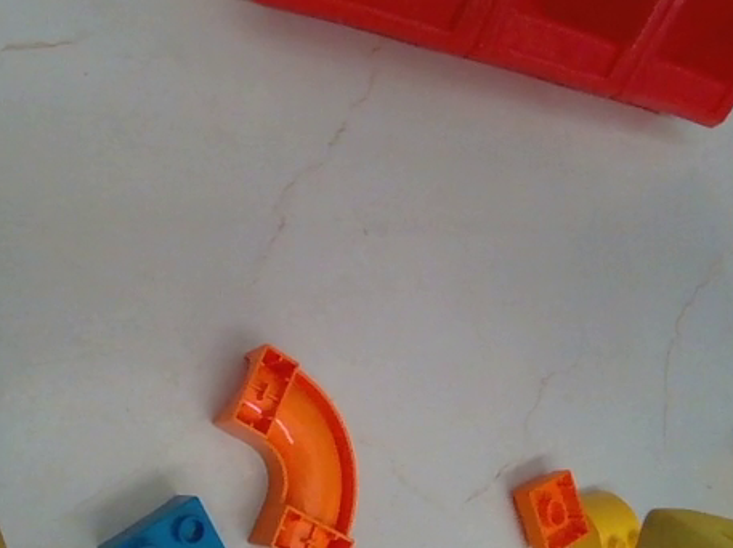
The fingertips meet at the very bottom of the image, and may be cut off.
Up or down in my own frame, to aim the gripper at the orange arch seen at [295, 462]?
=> down
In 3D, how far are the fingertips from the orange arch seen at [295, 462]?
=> roughly 144 mm
